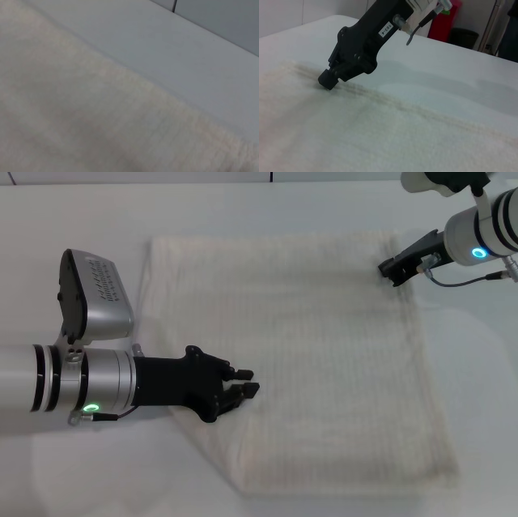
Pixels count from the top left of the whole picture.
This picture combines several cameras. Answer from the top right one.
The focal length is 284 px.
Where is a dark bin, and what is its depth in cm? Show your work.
Location: (464, 36)
Edges: (450, 34), (475, 41)
Size in pixels = √((475 − 450)² + (41 − 34)²) = 26 px
Physical size ≈ 27.3 cm
Depth = focal length × physical size / size in pixels = 284 × 27.3 / 26 = 298.2 cm
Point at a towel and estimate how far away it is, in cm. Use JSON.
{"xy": [358, 158], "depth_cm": 27.5}
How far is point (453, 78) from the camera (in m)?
0.517
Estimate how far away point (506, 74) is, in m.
0.595
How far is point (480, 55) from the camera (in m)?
0.683
